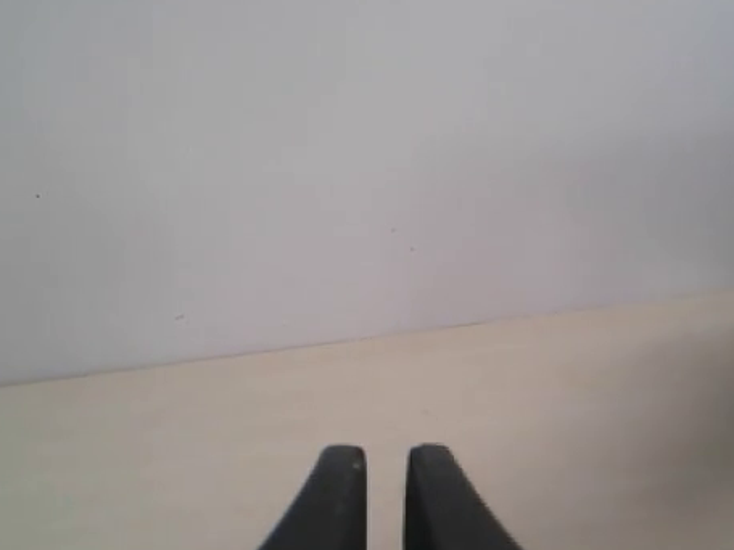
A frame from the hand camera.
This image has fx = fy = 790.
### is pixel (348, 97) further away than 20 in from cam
Yep

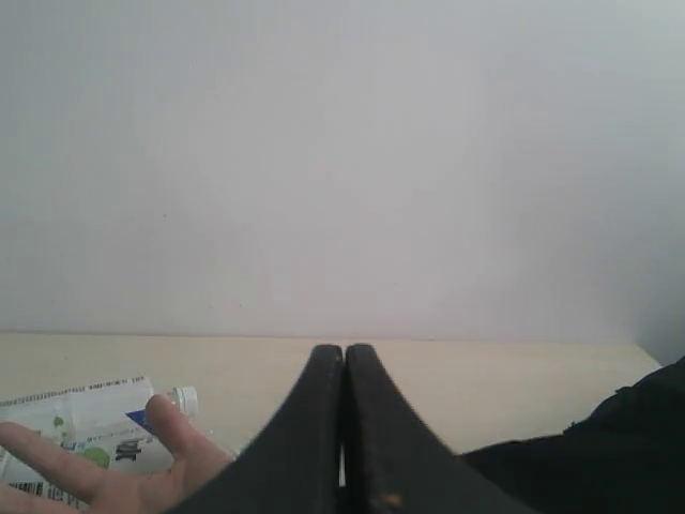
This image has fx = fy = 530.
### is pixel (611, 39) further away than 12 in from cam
Yep

